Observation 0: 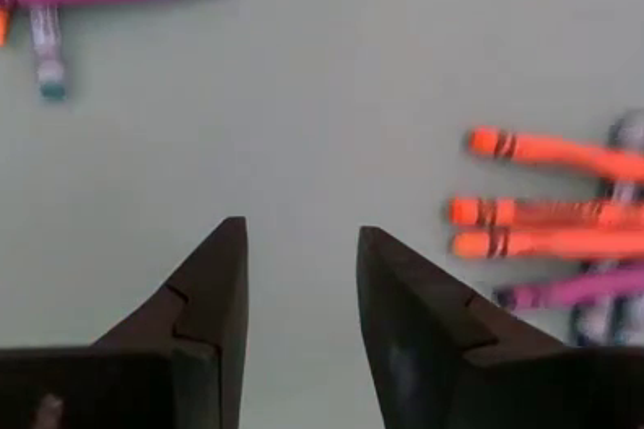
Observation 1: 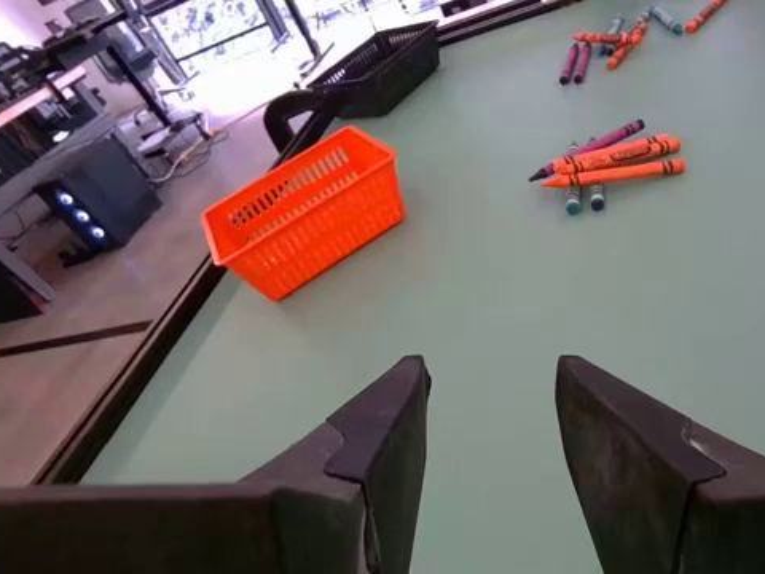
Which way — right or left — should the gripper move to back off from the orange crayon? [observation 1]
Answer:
left
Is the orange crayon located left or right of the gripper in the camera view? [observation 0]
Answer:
right
